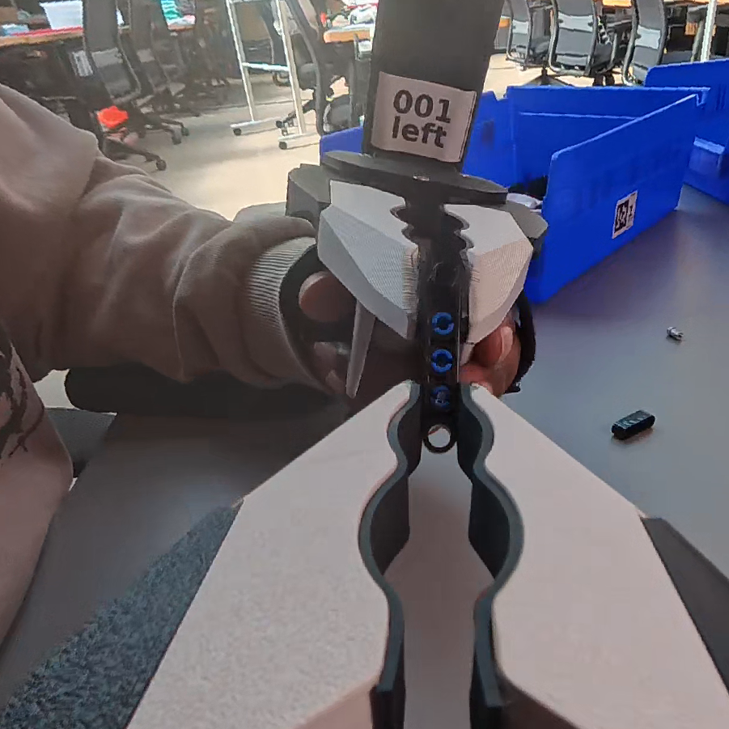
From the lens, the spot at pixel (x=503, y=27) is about five hundred twenty-eight centimetres away.
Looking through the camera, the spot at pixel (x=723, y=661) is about six centimetres away.
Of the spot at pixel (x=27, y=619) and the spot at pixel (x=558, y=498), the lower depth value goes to the spot at pixel (x=558, y=498).
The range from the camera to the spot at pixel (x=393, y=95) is twenty-seven centimetres.
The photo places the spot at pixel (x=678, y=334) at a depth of thirty-nine centimetres.
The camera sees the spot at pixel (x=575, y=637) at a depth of seven centimetres.
